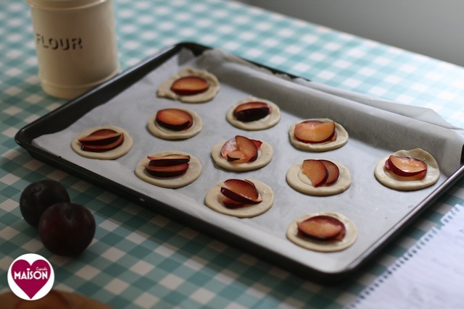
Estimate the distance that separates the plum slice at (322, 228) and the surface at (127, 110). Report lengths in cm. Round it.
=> 35 centimetres
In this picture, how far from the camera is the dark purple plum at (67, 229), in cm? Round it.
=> 91 centimetres
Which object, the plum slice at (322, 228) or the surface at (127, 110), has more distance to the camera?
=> the surface at (127, 110)
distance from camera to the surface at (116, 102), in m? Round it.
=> 1.20 metres
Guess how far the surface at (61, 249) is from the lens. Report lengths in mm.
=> 918 millimetres
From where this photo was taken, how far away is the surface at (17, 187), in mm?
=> 1040 millimetres
